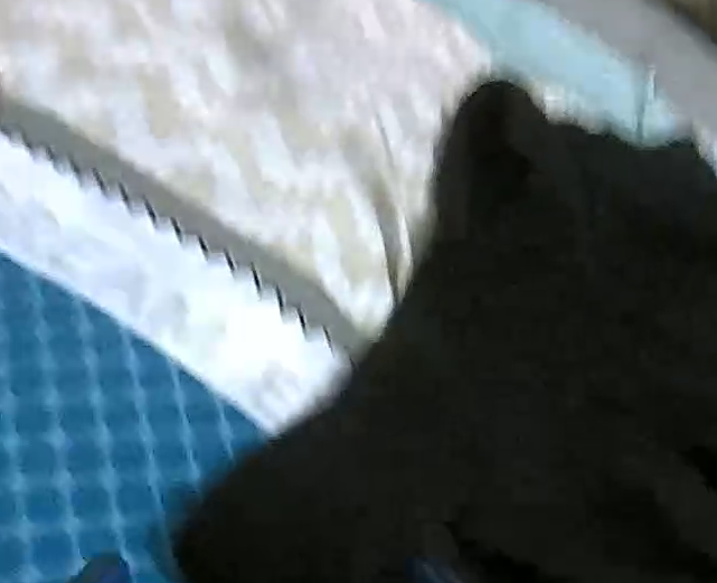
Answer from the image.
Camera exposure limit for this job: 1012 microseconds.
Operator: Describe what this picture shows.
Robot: A blurry view of a large dark shape in front of a mottled cream and white surface, with a grey strip edged by dark teeth-like marks, a white band and a blue area with a pale grid pattern.
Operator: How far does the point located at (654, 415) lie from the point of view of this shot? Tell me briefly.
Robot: Close to 0.269 m.
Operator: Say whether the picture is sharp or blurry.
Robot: Blurry
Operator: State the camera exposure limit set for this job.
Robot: The camera exposure limit is 1012 microseconds.
